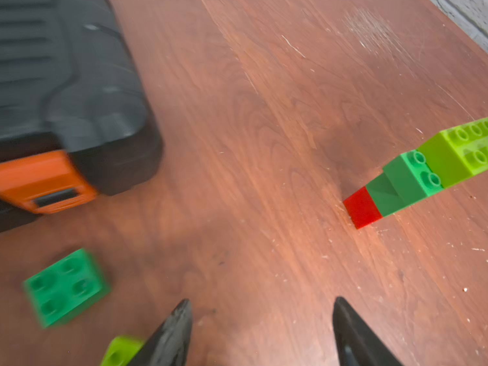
Q1. Would pushing the unfinished spoon at (x=430, y=169) toward the square green brick at (x=65, y=285) send it rightward in this image?
A1. no

Q2. If x-coordinates increased from the right edge toward the left edge, would the square green brick at (x=65, y=285) have a higher x-coordinate than the unfinished spoon at (x=430, y=169)?
A2. yes

Q3. If a gradient fades the image to black at its bottom edge, which of the unfinished spoon at (x=430, y=169) or the square green brick at (x=65, y=285) would be dimmed more?
A3. the square green brick

